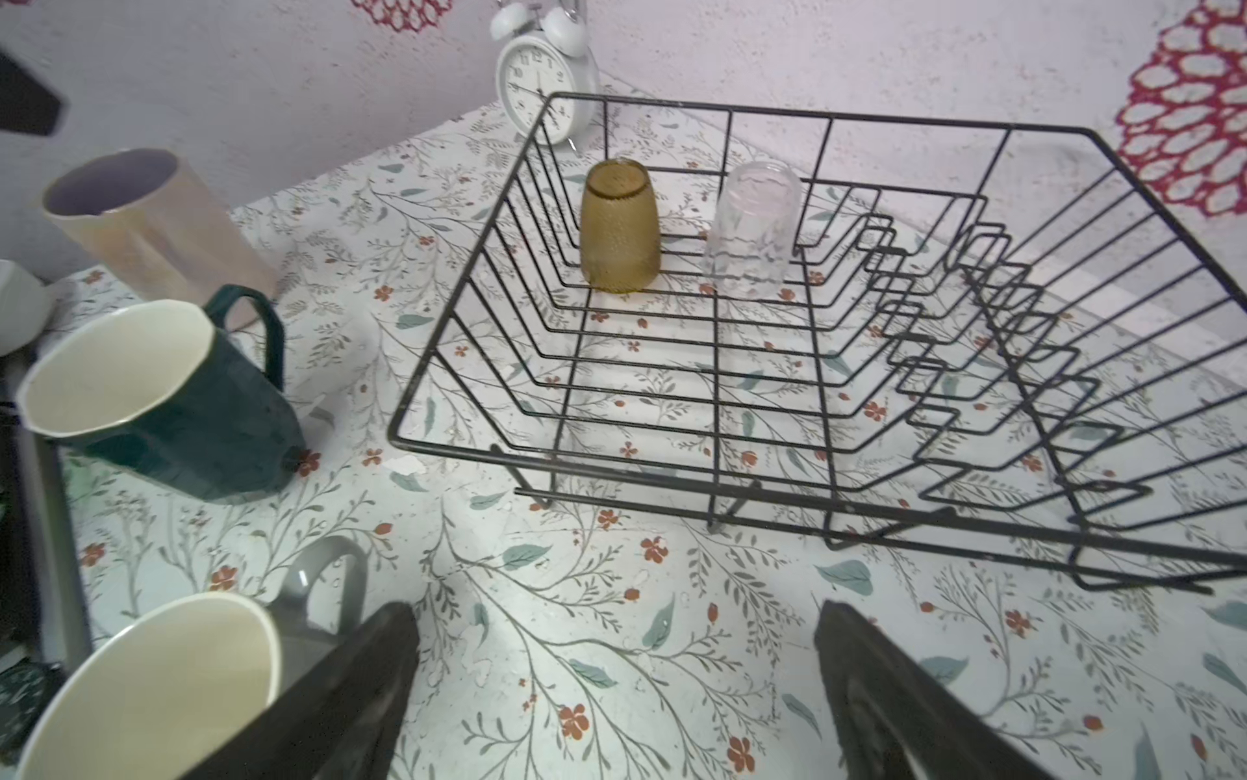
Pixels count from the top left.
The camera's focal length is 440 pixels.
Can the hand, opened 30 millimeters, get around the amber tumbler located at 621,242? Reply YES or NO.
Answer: NO.
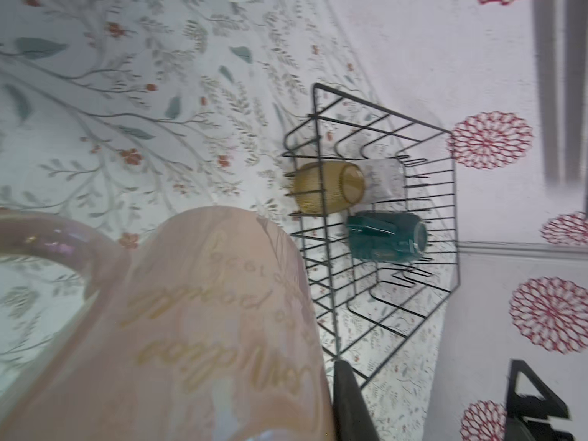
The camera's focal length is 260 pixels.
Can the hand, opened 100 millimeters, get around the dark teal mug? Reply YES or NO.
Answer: YES.
